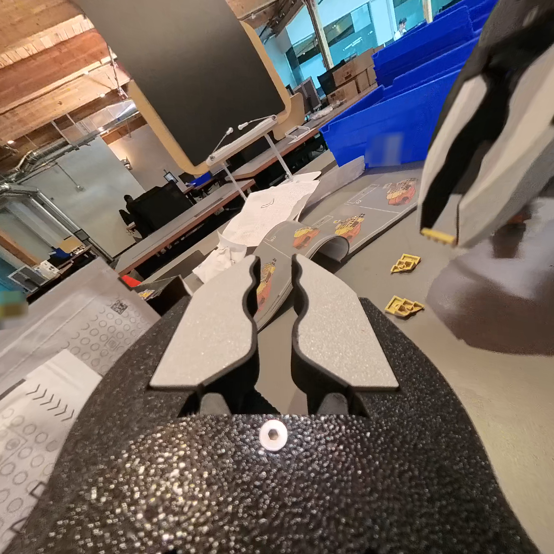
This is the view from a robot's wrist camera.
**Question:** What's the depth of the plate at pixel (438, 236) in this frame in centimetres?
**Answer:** 14.3 cm

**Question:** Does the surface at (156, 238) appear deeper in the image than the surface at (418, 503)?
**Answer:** yes

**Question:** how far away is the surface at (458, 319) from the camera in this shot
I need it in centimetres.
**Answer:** 16.4 cm

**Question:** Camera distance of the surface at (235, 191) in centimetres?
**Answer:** 174.6 cm

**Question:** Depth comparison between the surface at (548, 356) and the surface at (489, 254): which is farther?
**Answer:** the surface at (489, 254)

